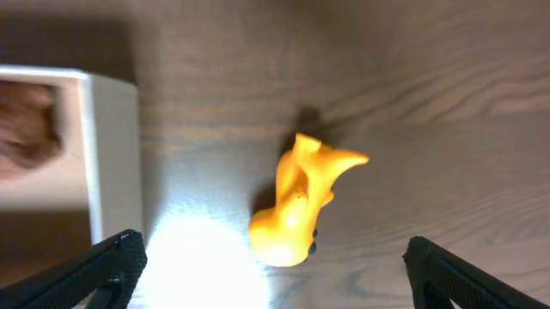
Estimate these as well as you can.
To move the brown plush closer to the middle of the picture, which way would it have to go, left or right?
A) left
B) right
B) right
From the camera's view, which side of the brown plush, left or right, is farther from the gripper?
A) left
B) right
A) left
